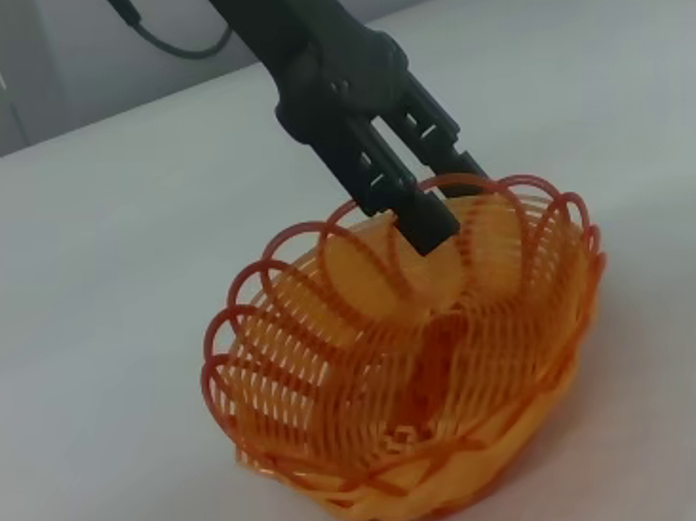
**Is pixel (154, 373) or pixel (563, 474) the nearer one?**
Pixel (563, 474).

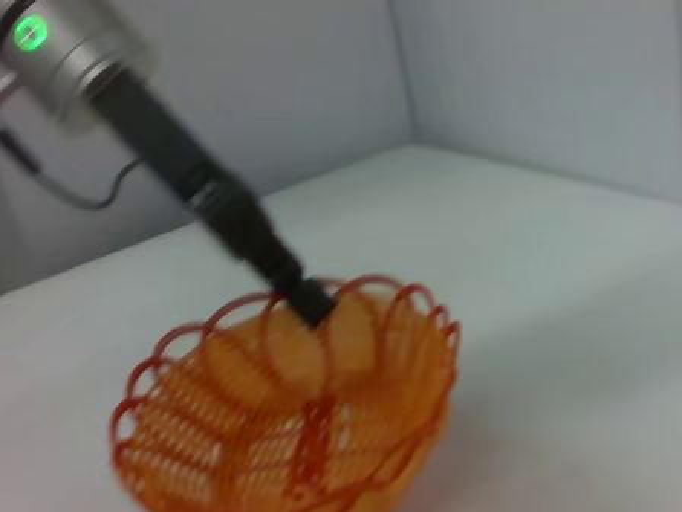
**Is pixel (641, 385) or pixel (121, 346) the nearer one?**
Pixel (641, 385).

